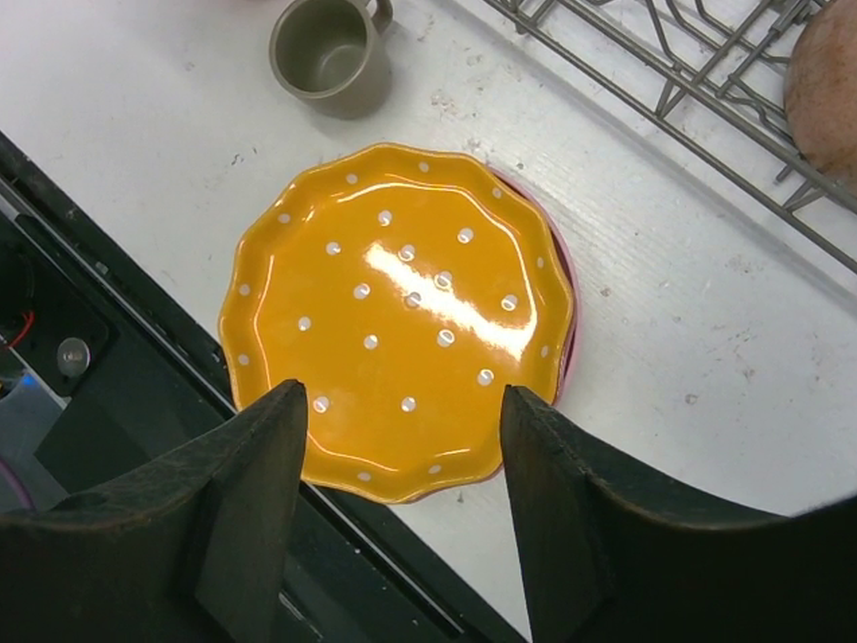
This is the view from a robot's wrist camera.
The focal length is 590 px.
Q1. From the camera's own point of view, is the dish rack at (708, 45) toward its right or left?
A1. Right.

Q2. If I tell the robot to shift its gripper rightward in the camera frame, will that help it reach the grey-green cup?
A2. No.

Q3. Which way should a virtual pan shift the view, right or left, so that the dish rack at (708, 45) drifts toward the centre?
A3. Right.

